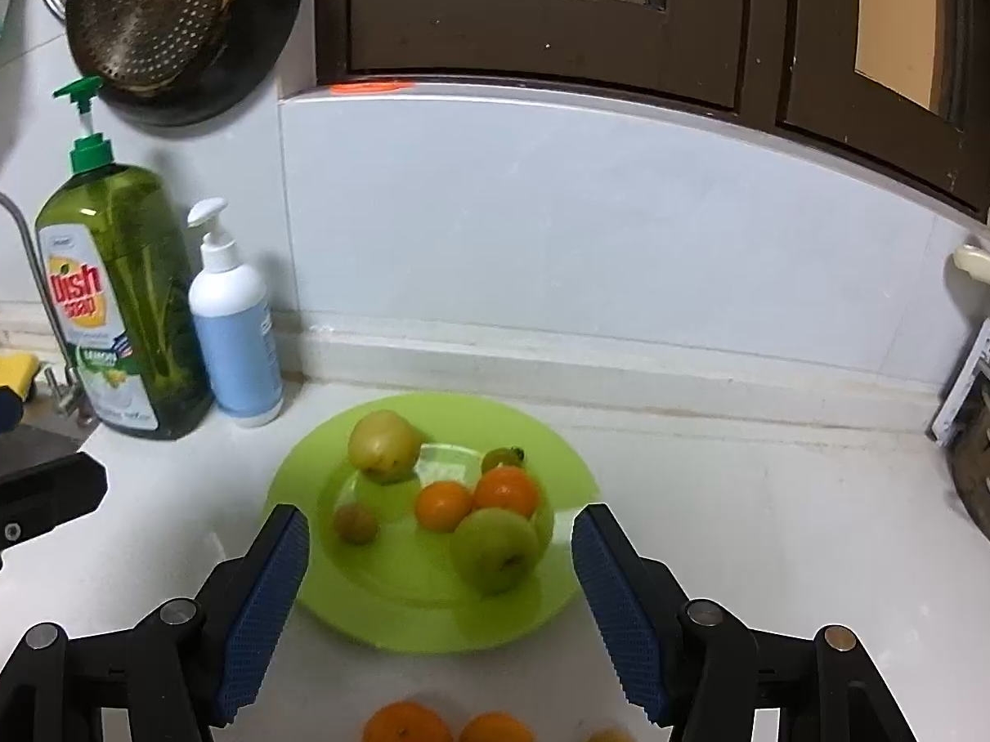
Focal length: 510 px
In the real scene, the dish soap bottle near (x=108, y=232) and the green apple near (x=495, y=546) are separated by 0.315m, point to point.
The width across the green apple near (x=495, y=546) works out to 0.049m.
